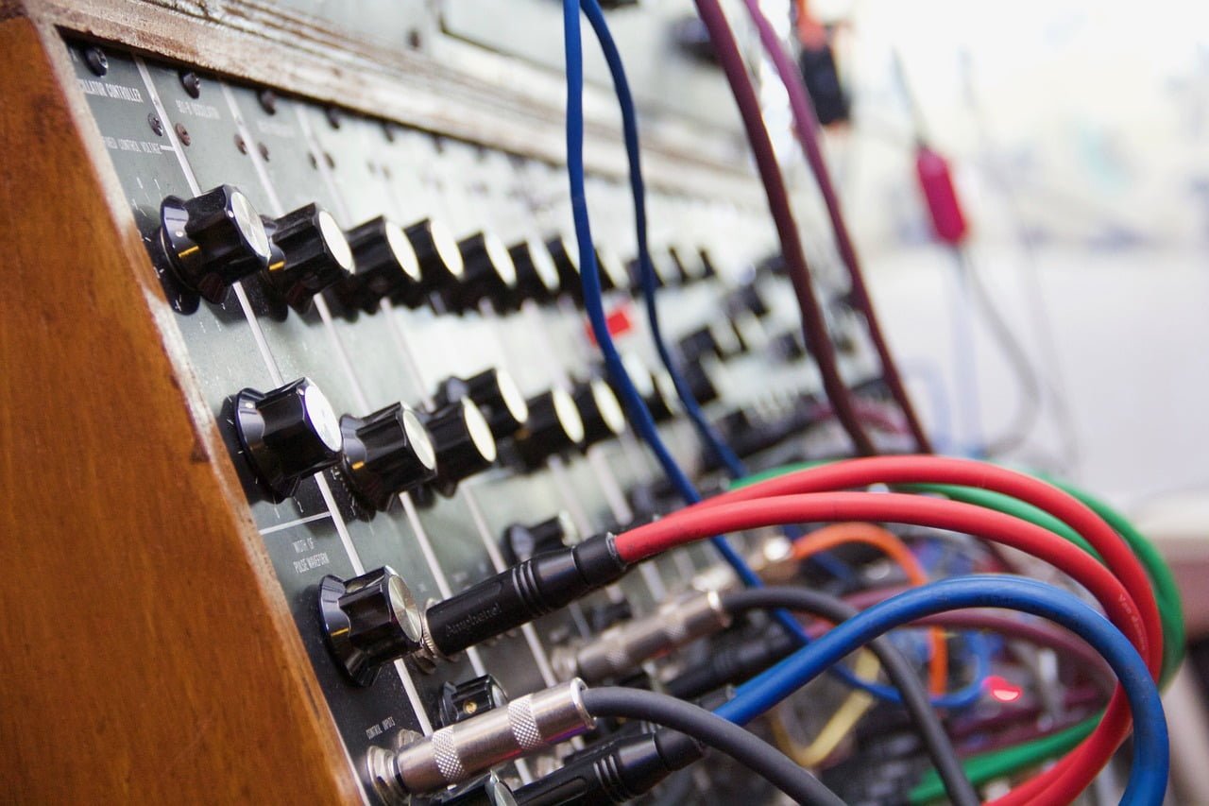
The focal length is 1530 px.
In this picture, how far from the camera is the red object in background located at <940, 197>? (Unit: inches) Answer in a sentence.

Seen from the camera, the red object in background located at <940, 197> lies at a depth of 37.8 inches.

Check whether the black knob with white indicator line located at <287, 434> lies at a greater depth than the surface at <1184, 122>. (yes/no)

no

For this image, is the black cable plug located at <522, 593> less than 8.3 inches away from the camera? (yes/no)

no

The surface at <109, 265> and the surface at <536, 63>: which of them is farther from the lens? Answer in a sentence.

Of the surface at <109, 265> and the surface at <536, 63>, the one farther from the camera is the surface at <536, 63>.

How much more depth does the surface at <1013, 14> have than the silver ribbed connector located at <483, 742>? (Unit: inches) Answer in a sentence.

The additional distance from the camera to the surface at <1013, 14>, beyond the silver ribbed connector located at <483, 742>, is 29.3 inches.

